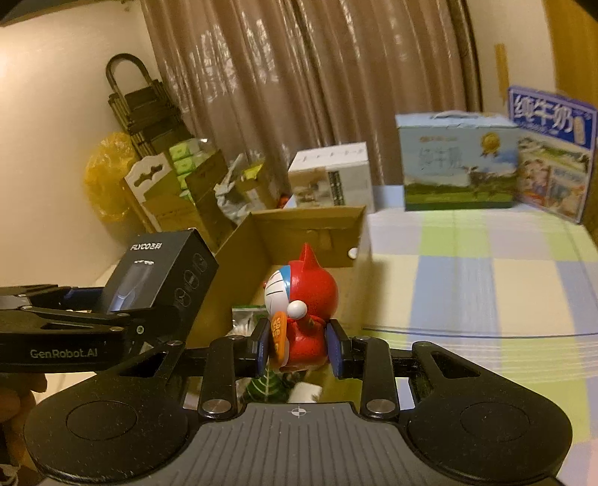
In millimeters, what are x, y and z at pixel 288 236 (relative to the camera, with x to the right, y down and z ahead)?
(-19, -41, 503)

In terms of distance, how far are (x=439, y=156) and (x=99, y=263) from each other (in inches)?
66.49

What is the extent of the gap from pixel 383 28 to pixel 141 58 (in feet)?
5.187

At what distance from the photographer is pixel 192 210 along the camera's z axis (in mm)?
1128

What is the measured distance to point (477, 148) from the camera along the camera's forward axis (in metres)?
0.454

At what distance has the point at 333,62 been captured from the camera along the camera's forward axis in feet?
3.872

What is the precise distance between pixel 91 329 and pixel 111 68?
1966mm

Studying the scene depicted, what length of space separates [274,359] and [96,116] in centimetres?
179.8

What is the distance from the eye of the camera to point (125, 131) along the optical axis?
1.332 meters

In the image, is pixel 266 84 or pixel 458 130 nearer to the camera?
pixel 458 130

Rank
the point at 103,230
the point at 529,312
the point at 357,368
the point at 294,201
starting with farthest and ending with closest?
the point at 103,230
the point at 294,201
the point at 529,312
the point at 357,368

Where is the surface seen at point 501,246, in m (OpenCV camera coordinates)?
(0.394, -0.023, 0.439)

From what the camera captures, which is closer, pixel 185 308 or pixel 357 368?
pixel 357 368

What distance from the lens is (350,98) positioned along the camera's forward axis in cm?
131.1

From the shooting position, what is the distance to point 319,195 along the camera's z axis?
24.47 inches

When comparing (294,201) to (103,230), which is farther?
(103,230)

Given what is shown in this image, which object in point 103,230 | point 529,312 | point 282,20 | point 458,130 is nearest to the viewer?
point 529,312

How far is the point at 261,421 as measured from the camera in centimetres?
5.3

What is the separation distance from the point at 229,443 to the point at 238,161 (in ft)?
4.267

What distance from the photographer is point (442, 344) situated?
341mm

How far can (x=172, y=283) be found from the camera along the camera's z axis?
17.5 cm

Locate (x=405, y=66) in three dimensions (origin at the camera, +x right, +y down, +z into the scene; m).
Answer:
(0.533, -0.962, 1.076)

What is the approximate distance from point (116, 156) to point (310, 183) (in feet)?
3.936
